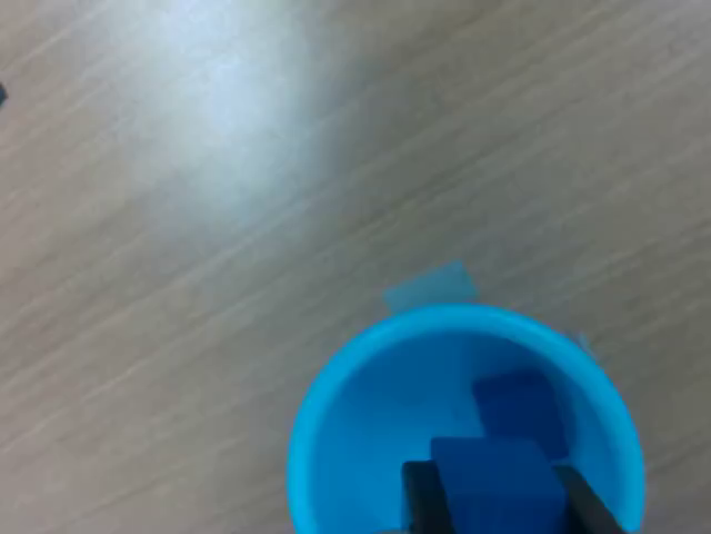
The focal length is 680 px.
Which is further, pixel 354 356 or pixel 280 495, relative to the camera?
pixel 280 495

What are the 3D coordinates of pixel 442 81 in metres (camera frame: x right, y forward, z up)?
(0.033, 0.256, 0.070)

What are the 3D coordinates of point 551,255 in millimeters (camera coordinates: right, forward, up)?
(75, 258, 5)

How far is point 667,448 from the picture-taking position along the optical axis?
0.259 metres

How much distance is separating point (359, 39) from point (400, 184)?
0.056 meters

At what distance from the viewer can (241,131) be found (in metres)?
0.266

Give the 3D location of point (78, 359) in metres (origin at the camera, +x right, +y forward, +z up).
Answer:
(-0.113, 0.280, -0.037)

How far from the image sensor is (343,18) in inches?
10.15

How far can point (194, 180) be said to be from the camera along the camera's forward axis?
26.9 cm

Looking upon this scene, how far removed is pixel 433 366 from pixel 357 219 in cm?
6.4

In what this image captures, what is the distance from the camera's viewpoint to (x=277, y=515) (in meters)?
0.276

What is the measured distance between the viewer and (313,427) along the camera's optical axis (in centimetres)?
19.7

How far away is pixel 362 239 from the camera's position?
0.264m

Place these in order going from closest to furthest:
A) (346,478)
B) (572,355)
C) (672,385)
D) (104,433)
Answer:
(572,355) < (346,478) < (672,385) < (104,433)

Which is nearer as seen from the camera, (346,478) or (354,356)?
(354,356)

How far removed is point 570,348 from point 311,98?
13.8cm

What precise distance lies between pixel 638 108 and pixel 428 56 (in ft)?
0.259

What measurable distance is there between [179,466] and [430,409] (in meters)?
0.105

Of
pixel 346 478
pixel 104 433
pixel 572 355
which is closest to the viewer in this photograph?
pixel 572 355

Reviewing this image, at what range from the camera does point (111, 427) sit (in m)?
0.280

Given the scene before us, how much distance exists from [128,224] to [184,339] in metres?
0.051

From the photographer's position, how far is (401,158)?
260 mm
